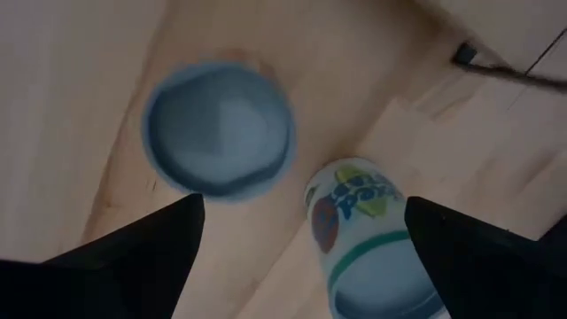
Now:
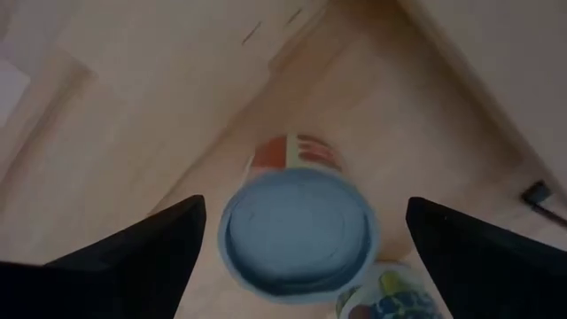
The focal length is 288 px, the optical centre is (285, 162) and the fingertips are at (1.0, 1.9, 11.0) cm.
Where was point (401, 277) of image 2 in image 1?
[355, 167]
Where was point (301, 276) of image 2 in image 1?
[240, 174]
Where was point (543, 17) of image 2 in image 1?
out of view
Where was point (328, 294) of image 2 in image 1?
[263, 185]
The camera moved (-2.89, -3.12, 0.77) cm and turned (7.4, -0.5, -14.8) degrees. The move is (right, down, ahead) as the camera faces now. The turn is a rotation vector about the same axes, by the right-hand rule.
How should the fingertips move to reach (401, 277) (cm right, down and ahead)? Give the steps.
Same point in image 1: (355, 167)
Lens distortion: small
Corrected for the turn = (355, 167) rotated by (-7.4, 0.5, 14.8) degrees = (350, 223)
Shift in y = 223 - 277 = -54 px
Pixels from centre = 223 - 162 = 61 px
Depth = (focal length * move down - pixels from centre * move ahead) / shift = (288 * (-3.12) - 61 * 0.77) / (-54) = (-898.56 - 46.97) / (-54) = -945.53 / (-54) = 17.5 cm
Right of the camera = (x - centre x) * depth / focal length = (401 - 285) * 17.5 / 288 = 7.0 cm
Down from the camera = (y - centre y) * depth / focal length = (277 - 162) * 17.5 / 288 = 7.0 cm
From the fingertips = (right, down, depth) - fingertips = (7.0, 7.0, 17.5) - (1.0, 1.9, 11.0) = (6.0, 5.1, 6.5) cm
Is that point where the fingertips would close? no
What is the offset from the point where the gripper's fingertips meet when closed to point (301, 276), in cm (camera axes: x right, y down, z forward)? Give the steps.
Same point in image 1: (240, 174)
Lens distortion: small
Corrected for the turn = (240, 174) rotated by (-7.4, 0.5, 14.8) degrees = (236, 199)
Shift in y = 199 - 276 = -77 px
Pixels from centre = 199 - 162 = 37 px
Depth = (focal length * move down - pixels from centre * move ahead) / shift = (288 * (-3.12) - 37 * 0.77) / (-77) = (-898.56 - 28.49) / (-77) = -927.05 / (-77) = 12.0 cm
Right of the camera = (x - centre x) * depth / focal length = (301 - 285) * 12.0 / 288 = 0.7 cm
Down from the camera = (y - centre y) * depth / focal length = (276 - 162) * 12.0 / 288 = 4.8 cm
From the fingertips = (right, down, depth) - fingertips = (0.7, 4.8, 12.0) - (1.0, 1.9, 11.0) = (-0.3, 2.9, 1.0) cm
Is that point where the fingertips would close? no
